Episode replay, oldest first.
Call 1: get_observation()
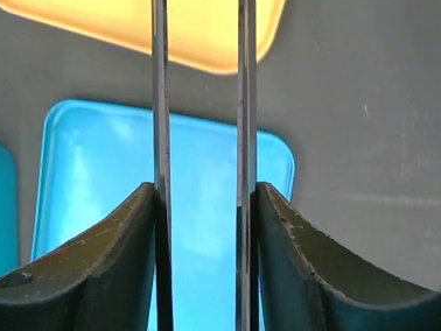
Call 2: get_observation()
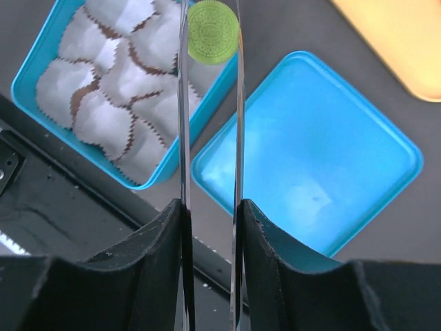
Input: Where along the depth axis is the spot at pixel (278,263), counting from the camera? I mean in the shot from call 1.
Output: 9.9 cm
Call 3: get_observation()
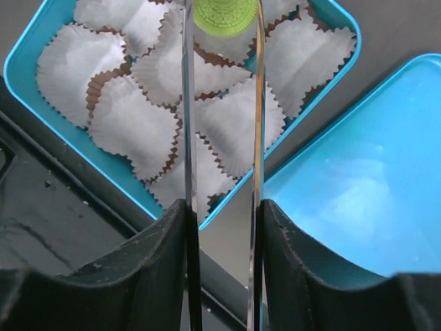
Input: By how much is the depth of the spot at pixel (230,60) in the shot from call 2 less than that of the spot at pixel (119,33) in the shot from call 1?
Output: 7.2 cm
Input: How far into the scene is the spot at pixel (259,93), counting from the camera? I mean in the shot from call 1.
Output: 31.3 cm
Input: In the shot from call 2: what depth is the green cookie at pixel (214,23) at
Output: 13.9 cm
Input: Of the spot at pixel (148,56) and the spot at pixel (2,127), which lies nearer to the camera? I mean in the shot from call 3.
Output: the spot at pixel (148,56)
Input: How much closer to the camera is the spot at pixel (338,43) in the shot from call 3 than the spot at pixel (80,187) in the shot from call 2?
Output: 14.2 cm
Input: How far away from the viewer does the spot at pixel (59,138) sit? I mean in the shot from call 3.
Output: 31.7 cm
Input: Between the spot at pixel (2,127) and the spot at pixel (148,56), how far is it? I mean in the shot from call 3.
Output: 17.3 cm
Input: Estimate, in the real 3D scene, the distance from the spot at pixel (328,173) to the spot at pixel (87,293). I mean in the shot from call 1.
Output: 26.4 cm
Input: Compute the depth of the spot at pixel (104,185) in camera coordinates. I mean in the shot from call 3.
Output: 31.5 cm
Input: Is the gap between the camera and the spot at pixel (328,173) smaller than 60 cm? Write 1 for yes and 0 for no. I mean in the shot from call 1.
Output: 1
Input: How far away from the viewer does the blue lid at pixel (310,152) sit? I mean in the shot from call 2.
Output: 29.7 cm
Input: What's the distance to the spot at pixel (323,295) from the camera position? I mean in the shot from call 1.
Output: 6.6 cm
